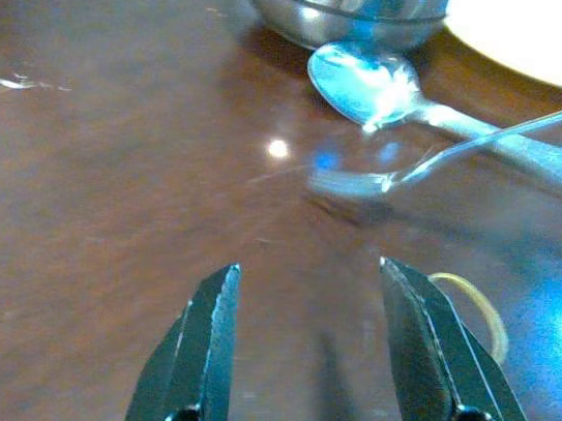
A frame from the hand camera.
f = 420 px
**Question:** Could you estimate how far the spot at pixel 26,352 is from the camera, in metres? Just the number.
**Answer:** 0.138

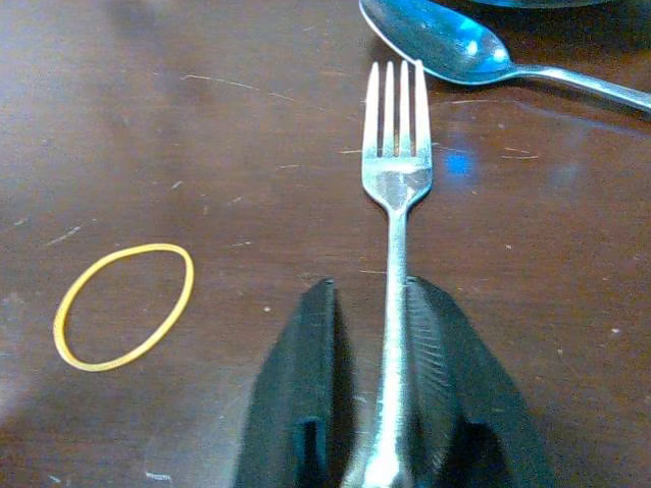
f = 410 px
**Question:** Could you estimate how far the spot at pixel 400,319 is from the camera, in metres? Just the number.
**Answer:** 0.097

